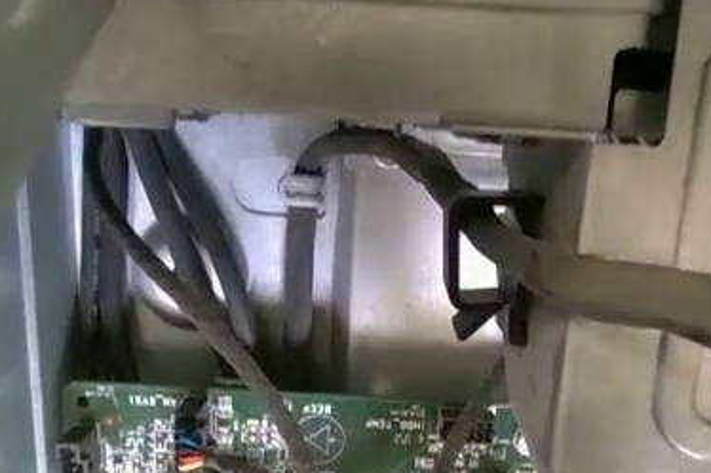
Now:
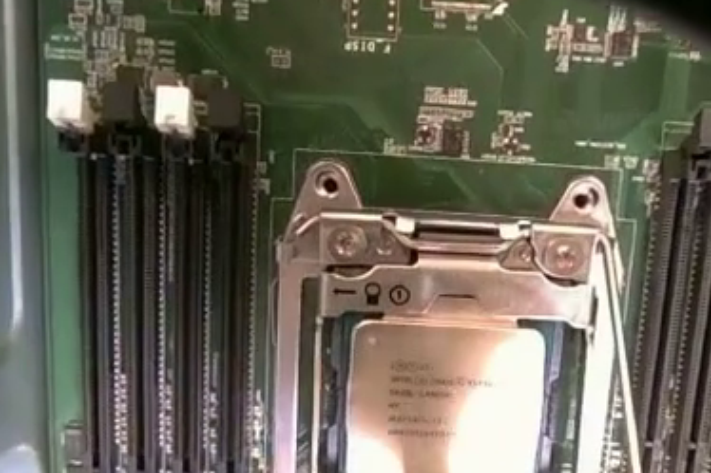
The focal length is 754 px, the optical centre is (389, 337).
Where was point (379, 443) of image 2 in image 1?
out of view
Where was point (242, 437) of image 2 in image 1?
out of view
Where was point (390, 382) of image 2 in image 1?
out of view
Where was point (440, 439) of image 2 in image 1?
out of view
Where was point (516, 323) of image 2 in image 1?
out of view
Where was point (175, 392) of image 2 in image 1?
out of view
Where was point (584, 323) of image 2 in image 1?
out of view
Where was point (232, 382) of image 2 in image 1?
out of view
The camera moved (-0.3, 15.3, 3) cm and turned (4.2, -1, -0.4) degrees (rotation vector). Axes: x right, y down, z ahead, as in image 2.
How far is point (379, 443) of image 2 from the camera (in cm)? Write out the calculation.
In image 1: out of view, so can't triangulate
Depth ≈ 16.5 cm
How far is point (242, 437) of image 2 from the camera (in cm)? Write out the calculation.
In image 1: out of view, so can't triangulate
Depth ≈ 17.2 cm
